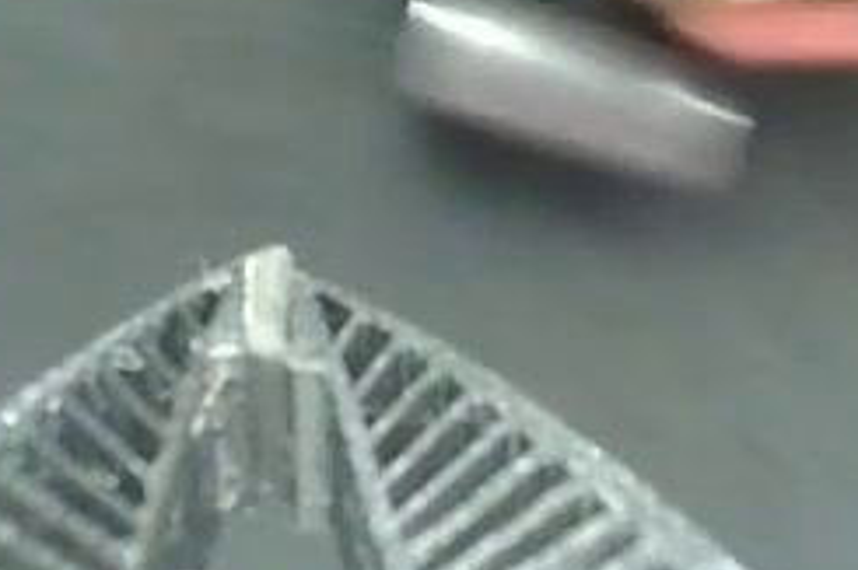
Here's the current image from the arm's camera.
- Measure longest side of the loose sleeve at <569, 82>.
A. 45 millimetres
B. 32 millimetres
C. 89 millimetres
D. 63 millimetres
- A
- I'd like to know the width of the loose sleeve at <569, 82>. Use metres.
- 0.017 metres.
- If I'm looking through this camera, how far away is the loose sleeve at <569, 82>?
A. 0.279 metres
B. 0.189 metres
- B
